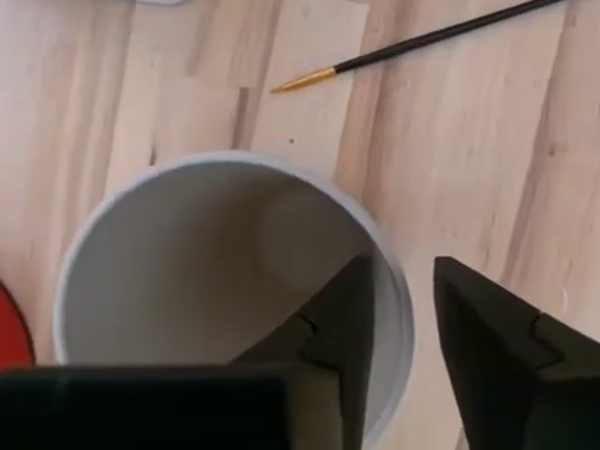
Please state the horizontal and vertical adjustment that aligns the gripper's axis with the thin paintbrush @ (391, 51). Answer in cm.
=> right 0.2, up 4.8
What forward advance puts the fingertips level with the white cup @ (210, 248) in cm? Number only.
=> 5.6
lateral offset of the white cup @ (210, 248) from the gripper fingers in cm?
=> left 6.8
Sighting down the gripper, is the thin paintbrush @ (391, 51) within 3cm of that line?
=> no
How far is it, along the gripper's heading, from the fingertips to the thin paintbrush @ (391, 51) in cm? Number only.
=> 13.2
